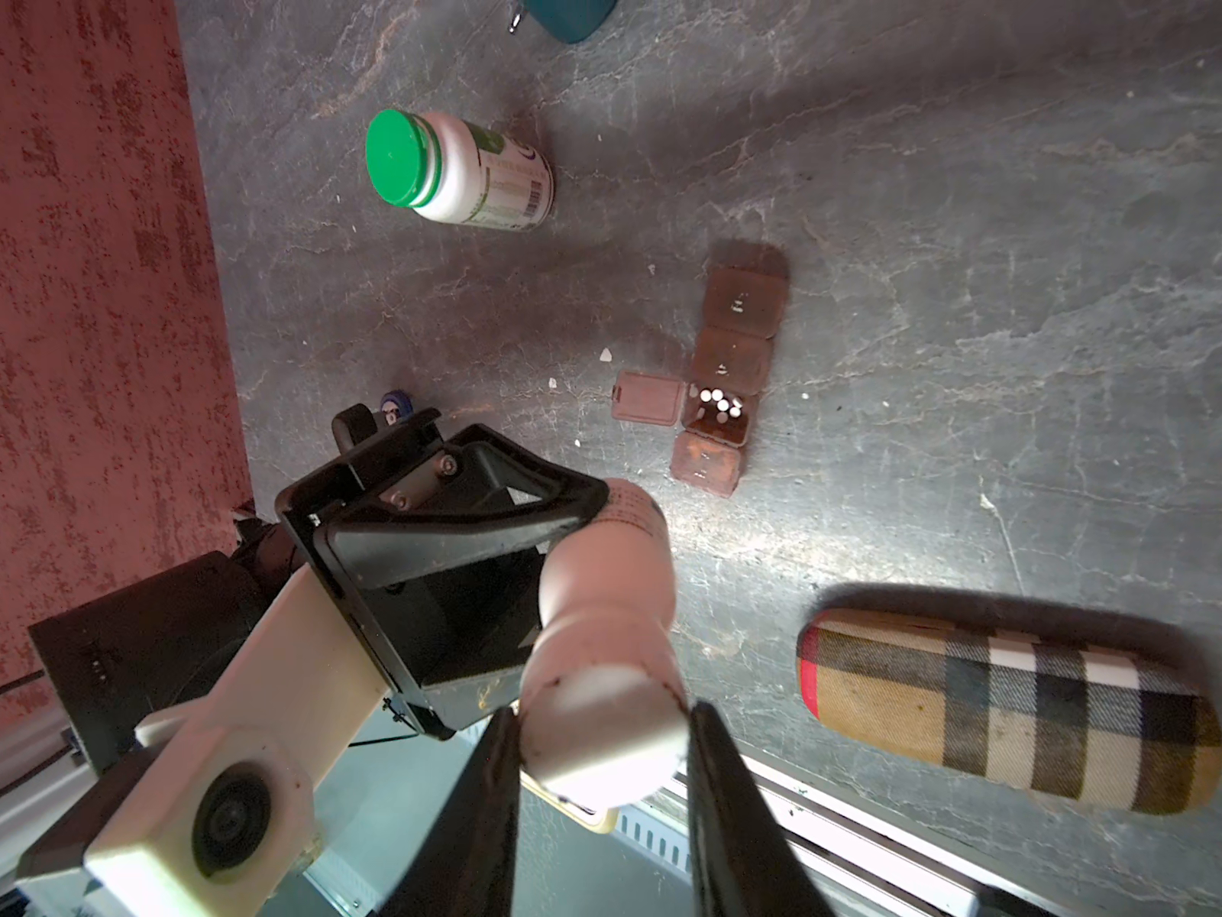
What is the distance between the camera and the white bottle seen at (447, 170)?
a: 26.2 cm
b: 15.2 cm
a: 26.2 cm
What length does the white bottle seen at (447, 170) have?
a: 5.5 cm
b: 11.0 cm
c: 3.9 cm
d: 7.8 cm
b: 11.0 cm
Kindly provide the distance between the lid seen at (397, 147) and the white bottle seen at (447, 170).
a: 2.5 cm
b: 1.2 cm
a: 2.5 cm
